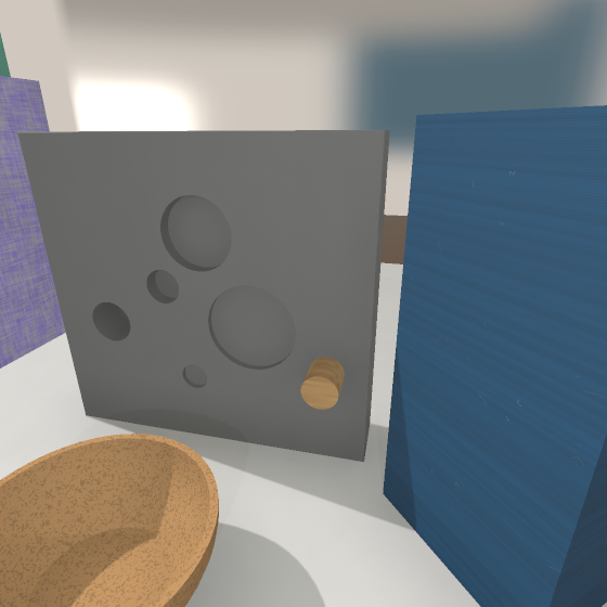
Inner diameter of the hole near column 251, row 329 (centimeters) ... 5.1 centimeters
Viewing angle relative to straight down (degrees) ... 68°
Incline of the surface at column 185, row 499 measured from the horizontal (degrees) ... 59°
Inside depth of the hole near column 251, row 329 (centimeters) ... 0.4 centimeters
